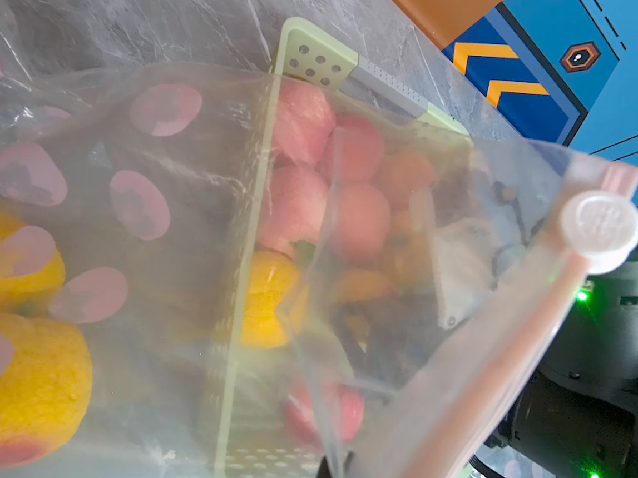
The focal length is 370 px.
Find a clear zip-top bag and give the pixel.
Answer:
(168,213)

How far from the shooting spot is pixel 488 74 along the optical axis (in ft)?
1.852

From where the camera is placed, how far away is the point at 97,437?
23.3 centimetres

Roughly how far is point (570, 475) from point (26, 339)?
0.268 meters

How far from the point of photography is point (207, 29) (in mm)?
333

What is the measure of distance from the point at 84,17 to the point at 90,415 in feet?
0.829

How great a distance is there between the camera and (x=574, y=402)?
0.158 meters

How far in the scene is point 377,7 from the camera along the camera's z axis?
0.461 metres

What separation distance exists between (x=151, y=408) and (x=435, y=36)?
0.550 metres

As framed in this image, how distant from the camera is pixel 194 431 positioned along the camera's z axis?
26.1 centimetres

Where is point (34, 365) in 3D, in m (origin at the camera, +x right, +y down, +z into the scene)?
(-0.136, 0.058, 0.187)

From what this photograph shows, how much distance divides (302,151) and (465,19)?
1.199ft

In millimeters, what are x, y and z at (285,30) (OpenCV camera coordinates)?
(-22, -137, 275)

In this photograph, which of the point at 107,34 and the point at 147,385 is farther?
the point at 107,34

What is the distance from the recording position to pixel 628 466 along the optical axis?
0.141 metres

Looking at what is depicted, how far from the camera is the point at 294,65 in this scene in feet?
1.000

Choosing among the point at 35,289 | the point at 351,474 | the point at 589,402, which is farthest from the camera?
the point at 35,289

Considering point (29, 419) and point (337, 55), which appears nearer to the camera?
point (29, 419)

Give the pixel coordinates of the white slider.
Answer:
(598,229)
